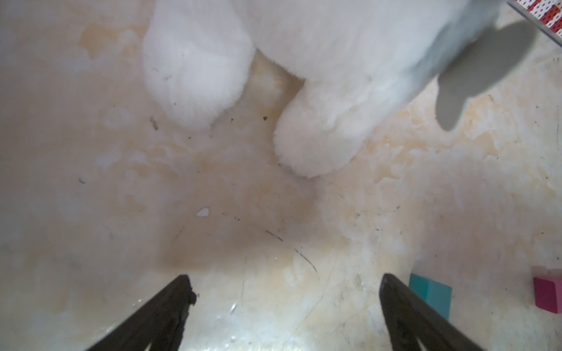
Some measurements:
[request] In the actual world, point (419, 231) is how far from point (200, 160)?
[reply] The distance is about 189mm.
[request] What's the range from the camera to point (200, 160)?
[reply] Around 124mm.
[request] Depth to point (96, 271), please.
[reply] It's about 103mm away.
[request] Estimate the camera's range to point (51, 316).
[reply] Approximately 96mm.
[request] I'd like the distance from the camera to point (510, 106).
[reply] Approximately 241mm.
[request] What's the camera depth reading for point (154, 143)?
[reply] 117mm, roughly.
